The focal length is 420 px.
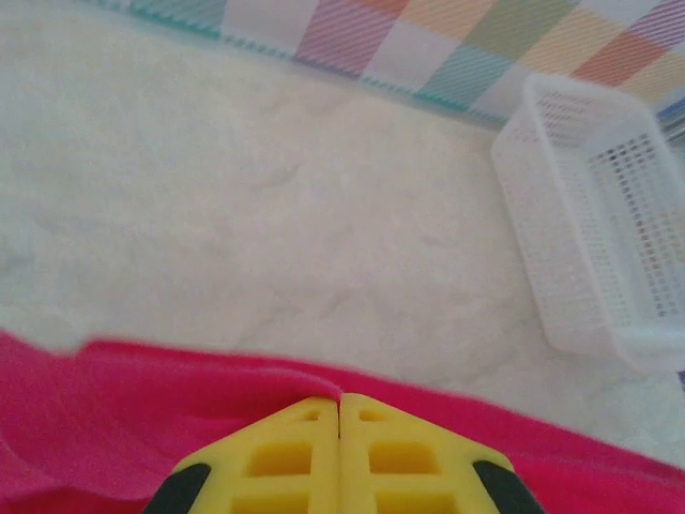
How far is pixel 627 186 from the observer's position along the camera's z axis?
596 millimetres

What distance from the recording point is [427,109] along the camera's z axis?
21.94 inches

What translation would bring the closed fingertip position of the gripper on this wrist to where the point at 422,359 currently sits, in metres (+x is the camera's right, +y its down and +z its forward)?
(0.084, 0.065, 0.323)

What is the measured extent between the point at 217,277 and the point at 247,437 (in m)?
0.298

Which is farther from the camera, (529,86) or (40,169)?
(529,86)

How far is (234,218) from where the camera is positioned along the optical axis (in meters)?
0.380

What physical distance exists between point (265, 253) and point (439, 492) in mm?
336

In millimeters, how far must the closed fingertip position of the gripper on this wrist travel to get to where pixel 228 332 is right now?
269

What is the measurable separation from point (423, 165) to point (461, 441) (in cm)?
46.7

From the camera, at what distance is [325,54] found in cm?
49.0

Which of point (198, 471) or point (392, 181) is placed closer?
point (198, 471)

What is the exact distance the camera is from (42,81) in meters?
0.347

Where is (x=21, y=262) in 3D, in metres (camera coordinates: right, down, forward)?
(-0.226, 0.003, 0.299)

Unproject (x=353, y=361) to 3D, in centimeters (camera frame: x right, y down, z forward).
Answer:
(1.6, 9.4, 38.4)

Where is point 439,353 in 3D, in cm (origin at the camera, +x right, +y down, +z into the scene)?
(10.5, 9.7, 42.8)

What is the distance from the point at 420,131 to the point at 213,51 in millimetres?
255

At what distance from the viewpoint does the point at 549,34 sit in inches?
19.16

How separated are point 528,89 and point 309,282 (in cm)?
32.8

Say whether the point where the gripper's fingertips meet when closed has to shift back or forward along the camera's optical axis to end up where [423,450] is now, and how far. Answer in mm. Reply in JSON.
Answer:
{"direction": "back", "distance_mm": 23}

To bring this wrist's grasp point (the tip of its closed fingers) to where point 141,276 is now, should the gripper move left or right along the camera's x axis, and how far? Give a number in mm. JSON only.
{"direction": "left", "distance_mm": 155}

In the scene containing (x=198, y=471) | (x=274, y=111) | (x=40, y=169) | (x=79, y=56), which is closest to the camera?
(x=198, y=471)

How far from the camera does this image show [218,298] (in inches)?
13.82

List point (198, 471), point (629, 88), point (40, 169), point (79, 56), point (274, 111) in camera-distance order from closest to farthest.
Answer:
1. point (198, 471)
2. point (40, 169)
3. point (79, 56)
4. point (274, 111)
5. point (629, 88)

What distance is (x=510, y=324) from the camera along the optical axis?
0.481 m

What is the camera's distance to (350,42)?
47.8 centimetres

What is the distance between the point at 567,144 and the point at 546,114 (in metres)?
0.105
